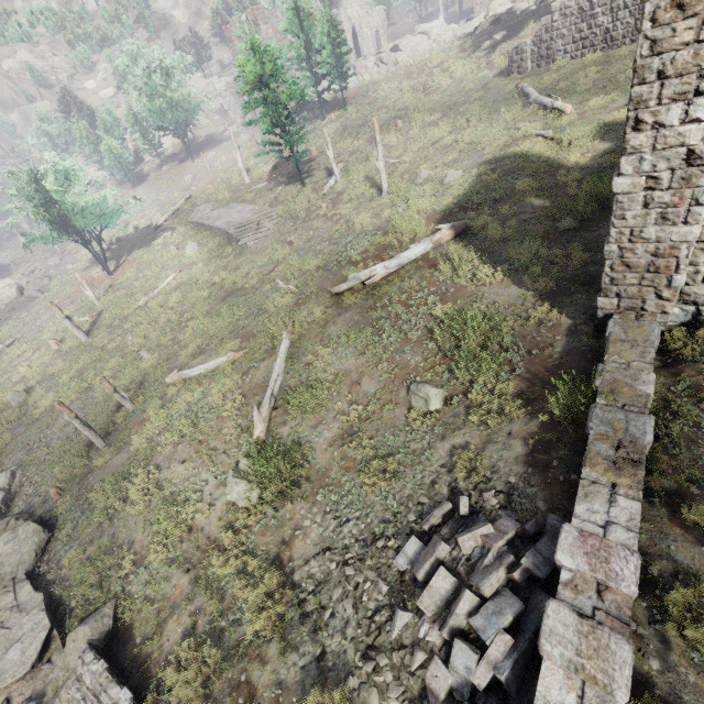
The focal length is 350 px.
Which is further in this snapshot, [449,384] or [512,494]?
[449,384]

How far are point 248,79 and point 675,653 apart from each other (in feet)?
100.0

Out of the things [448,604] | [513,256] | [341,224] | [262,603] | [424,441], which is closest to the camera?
[448,604]

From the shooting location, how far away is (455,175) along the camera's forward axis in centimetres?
1659

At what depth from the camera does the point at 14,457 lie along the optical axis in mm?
15859

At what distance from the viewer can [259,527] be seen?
27.9ft

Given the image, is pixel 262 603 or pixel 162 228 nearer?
pixel 262 603

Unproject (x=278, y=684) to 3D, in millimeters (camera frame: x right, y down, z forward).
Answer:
(-1217, 5535, 5855)

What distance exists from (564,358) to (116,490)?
1367 cm

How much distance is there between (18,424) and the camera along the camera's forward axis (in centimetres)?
1848

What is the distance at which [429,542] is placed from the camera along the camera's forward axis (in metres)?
6.32

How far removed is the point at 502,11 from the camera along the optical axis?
40812mm

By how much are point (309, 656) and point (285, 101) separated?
28.5m

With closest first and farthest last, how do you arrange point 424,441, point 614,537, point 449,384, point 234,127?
point 614,537 < point 424,441 < point 449,384 < point 234,127

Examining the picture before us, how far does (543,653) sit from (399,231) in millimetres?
12957

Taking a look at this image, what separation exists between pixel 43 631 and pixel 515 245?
1630cm

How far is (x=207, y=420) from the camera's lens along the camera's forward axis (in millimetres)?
11641

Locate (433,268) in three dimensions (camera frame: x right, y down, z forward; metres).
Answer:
(2.95, -2.99, 12.69)

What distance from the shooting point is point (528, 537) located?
19.0ft

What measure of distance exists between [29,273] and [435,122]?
50.0m

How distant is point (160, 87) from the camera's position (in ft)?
164

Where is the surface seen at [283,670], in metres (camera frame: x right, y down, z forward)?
(-1.17, 5.42, 6.00)

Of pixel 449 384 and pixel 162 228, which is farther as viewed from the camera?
pixel 162 228
